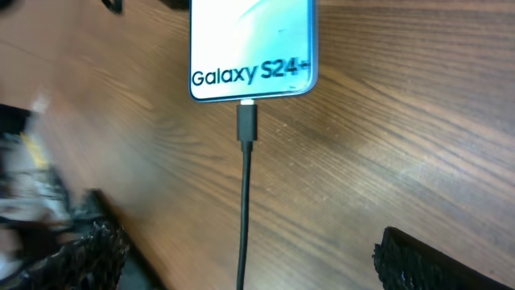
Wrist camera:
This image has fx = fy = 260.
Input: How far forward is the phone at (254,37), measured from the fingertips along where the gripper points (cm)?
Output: Approximately 7.5cm
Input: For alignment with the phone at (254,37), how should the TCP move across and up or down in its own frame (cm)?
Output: 0.1cm to the left and 6.5cm up
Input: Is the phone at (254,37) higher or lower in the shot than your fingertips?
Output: Higher
